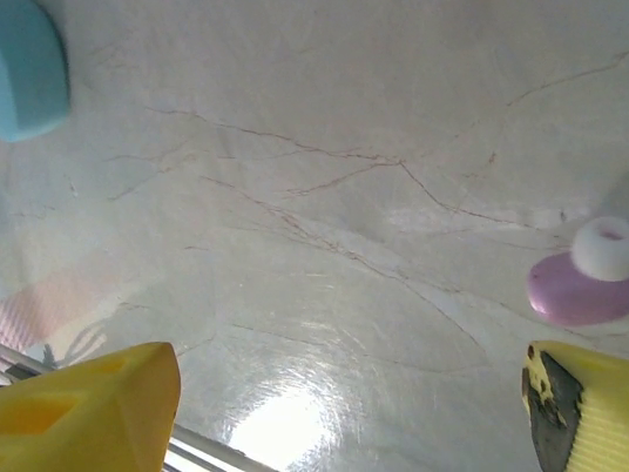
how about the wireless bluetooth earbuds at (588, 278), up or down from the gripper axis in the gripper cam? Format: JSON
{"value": "up"}

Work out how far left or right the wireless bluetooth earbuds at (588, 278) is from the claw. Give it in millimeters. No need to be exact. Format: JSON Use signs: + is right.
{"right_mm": 53}

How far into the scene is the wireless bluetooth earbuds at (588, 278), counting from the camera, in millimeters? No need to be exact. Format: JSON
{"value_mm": 101}

